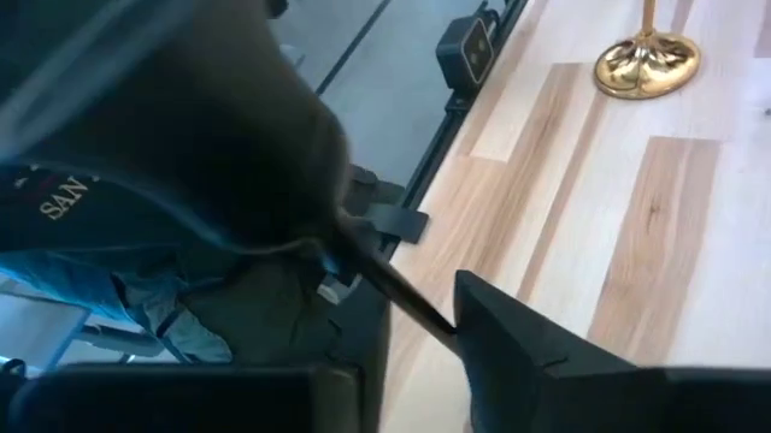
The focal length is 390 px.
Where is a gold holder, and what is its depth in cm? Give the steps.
Location: (646, 66)
Edge pixels: (623, 41), (679, 87)
Size in pixels = √((679 - 623)² + (87 - 41)²) = 72 px
Real size ≈ 5.4 cm
Depth = focal length × real size / size in pixels = 390 × 5.4 / 72 = 29.2 cm
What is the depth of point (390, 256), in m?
0.295
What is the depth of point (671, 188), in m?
0.234
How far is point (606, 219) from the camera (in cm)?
24.0
